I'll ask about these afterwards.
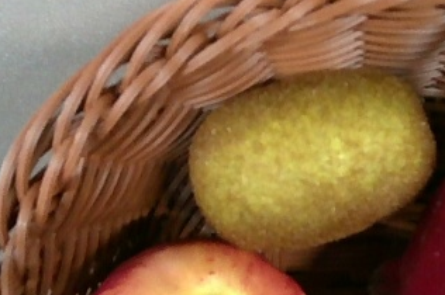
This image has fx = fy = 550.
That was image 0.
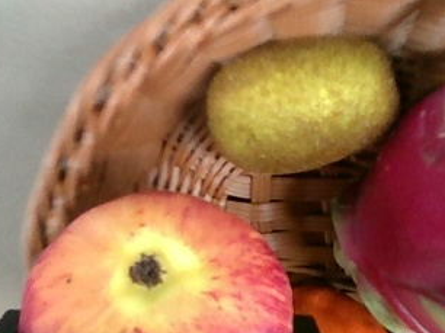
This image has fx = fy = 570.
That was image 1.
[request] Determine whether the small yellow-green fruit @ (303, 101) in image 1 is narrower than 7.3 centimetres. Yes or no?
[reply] yes
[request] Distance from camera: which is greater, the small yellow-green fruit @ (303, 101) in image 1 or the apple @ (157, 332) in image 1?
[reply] the small yellow-green fruit
